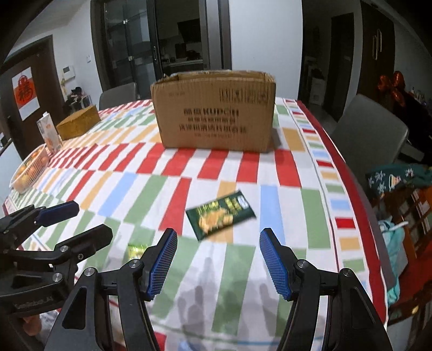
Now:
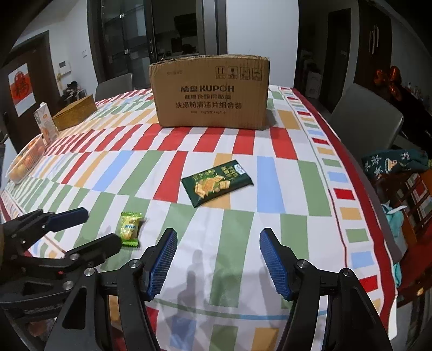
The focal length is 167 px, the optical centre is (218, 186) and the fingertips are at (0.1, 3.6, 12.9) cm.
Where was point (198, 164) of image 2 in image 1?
[202, 194]
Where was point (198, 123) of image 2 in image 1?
[201, 145]
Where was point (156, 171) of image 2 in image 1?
[161, 199]
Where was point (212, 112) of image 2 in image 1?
[216, 136]
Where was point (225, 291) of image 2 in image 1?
[226, 320]
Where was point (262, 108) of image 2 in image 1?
[267, 133]
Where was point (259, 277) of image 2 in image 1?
[258, 308]
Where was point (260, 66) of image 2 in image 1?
[266, 89]
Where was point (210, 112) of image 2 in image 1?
[214, 135]
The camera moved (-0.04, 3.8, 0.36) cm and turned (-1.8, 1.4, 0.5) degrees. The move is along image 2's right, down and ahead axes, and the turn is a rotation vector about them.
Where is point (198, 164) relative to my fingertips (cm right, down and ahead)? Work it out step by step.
Same point in image 1: (202, 194)
Lens distortion: small
Without the rotation = (202, 194) rotated by (1.8, -1.4, -0.5) degrees = (198, 189)
Disparity in y = 189 - 164 = 25 px
Pixels from centre = 189 - 186 = 3 px
Depth = (focal length × move down - pixels from centre × move ahead) / disparity = (167 × 3.8 - 3 × 0.36) / 25 = (634.6 - 1.08) / 25 = 633.52 / 25 = 25.3 cm
Right of the camera = (x - centre x) × depth / focal length = (198 - 218) × 25.3 / 167 = -3.0 cm
Down from the camera = (y - centre y) × depth / focal length = (164 - 186) × 25.3 / 167 = -3.3 cm
From the fingertips = (right, down, depth) - fingertips = (-3.0, -3.3, 25.3) - (0.1, 3.6, 12.9) = (-3.1, -6.9, 12.4) cm
Is that point where the fingertips would close? no
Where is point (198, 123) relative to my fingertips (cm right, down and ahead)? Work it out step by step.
Same point in image 1: (201, 145)
Lens distortion: too large to triangulate
Depth ≈ 33.3 cm
Right of the camera ≈ -4.3 cm
Down from the camera ≈ -13.3 cm
From the fingertips = (right, down, depth) - fingertips = (-4.3, -13.3, 33.3) - (0.1, 3.6, 12.9) = (-4.4, -16.9, 20.4) cm
Is that point where the fingertips would close? no
